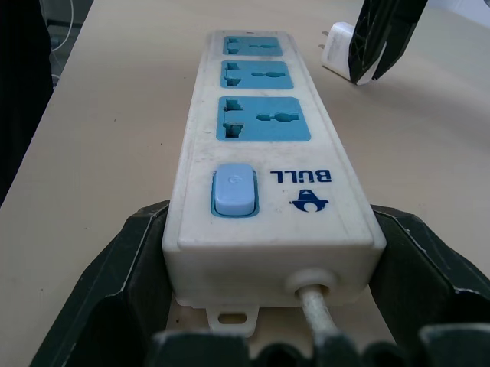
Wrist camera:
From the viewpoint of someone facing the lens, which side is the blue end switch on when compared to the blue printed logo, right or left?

right

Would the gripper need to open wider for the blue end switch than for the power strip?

no

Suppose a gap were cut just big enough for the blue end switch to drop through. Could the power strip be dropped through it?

no

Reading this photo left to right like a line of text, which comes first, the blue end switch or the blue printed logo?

the blue end switch

